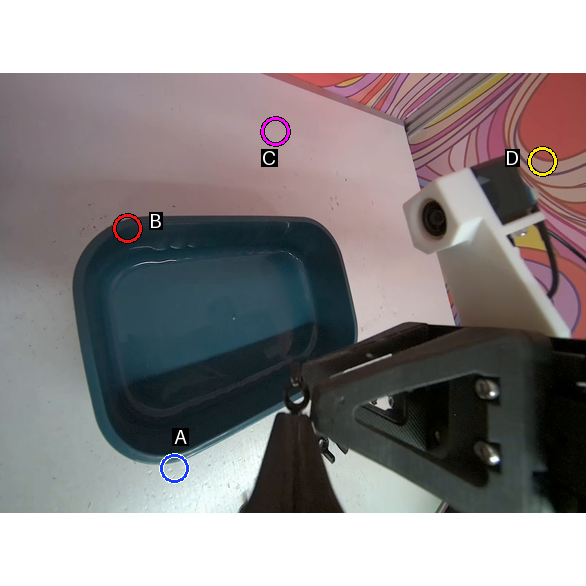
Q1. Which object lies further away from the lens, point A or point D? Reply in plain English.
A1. That's point D.

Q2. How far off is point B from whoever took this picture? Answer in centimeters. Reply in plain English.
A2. The depth is 17.1 centimetres.

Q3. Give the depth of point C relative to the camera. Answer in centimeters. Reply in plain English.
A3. I'd estimate 35.1 centimetres.

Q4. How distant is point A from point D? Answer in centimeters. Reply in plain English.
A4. Approximately 75.1 centimetres.

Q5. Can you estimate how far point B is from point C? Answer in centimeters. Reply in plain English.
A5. roughly 26.7 centimetres

